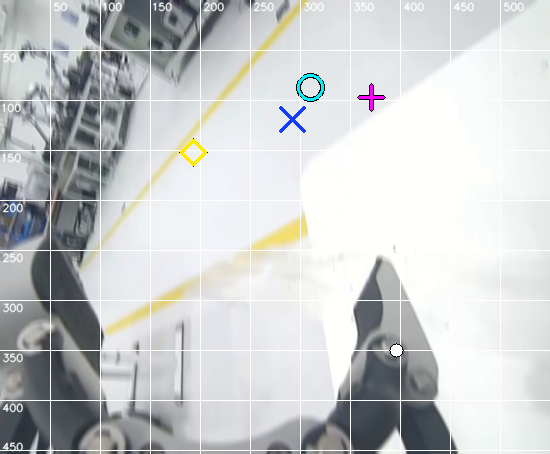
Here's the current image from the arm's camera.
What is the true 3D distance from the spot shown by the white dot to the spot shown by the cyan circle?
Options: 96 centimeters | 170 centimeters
170 centimeters
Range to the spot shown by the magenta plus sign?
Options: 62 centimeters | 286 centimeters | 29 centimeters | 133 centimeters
133 centimeters
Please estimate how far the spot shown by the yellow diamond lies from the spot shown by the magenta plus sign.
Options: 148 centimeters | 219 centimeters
148 centimeters
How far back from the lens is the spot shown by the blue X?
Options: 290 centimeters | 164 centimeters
164 centimeters
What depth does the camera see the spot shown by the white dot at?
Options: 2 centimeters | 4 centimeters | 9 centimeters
9 centimeters
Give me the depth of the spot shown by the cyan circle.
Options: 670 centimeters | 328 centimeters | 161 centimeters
161 centimeters
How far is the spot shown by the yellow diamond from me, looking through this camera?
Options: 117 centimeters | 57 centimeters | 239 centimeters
239 centimeters
